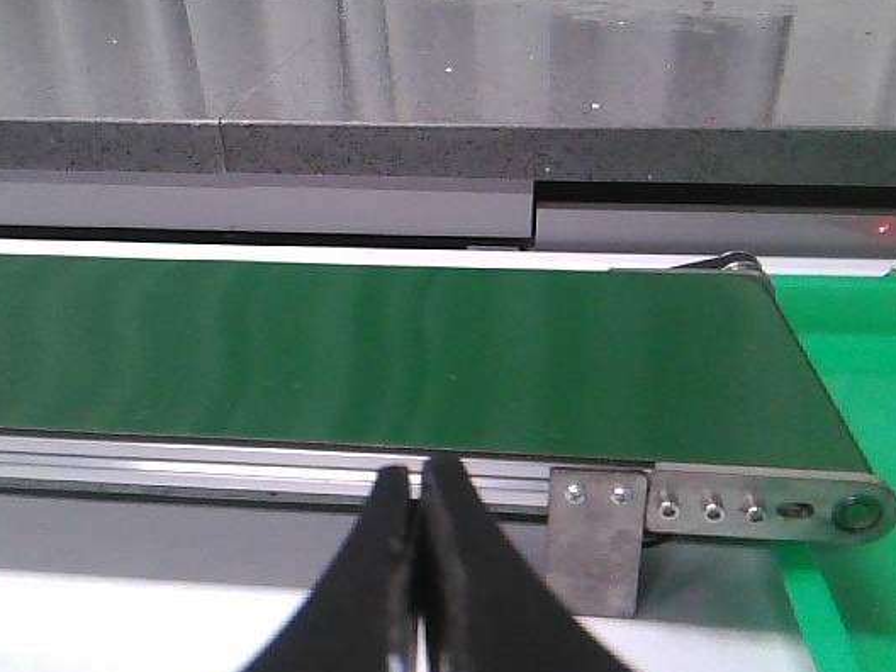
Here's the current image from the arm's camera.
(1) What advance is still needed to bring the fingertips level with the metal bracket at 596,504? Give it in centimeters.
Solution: 14.5 cm
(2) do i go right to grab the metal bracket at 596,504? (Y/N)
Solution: Y
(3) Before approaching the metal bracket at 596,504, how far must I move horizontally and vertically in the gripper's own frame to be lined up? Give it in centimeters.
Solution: 6.1 cm to the right, then 9.6 cm down
